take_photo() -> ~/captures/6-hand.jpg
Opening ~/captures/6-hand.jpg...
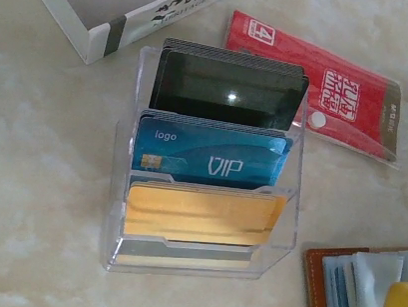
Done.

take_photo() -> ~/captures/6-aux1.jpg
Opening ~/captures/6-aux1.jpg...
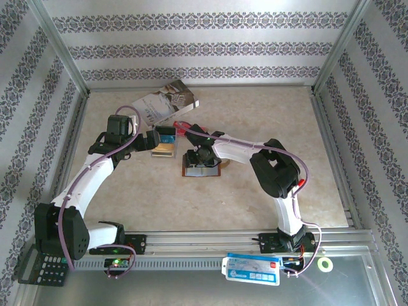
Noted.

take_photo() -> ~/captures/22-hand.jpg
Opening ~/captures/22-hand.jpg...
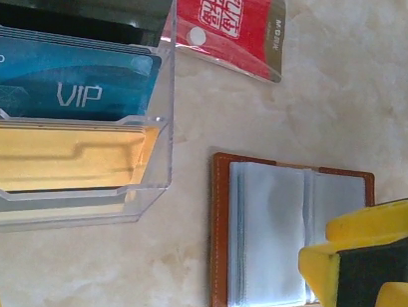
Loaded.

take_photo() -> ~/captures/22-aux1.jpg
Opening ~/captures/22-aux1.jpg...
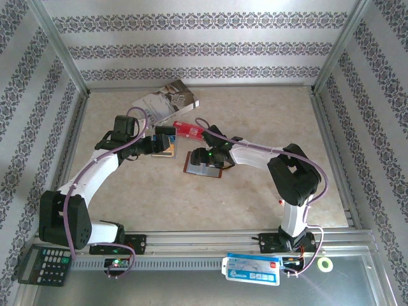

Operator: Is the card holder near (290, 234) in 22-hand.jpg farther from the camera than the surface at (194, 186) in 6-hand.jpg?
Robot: Yes.
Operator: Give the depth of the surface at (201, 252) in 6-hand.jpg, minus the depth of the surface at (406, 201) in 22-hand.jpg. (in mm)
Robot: -45
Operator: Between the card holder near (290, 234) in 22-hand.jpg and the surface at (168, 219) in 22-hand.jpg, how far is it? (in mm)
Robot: 94
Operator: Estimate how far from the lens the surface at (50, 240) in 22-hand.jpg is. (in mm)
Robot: 205
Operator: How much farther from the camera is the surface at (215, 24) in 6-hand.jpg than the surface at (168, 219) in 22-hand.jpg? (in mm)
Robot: 63
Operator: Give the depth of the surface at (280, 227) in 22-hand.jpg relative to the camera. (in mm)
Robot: 277
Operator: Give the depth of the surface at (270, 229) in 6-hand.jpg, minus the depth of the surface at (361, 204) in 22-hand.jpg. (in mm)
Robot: -88
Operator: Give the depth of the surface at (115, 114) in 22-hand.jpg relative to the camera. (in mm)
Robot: 195
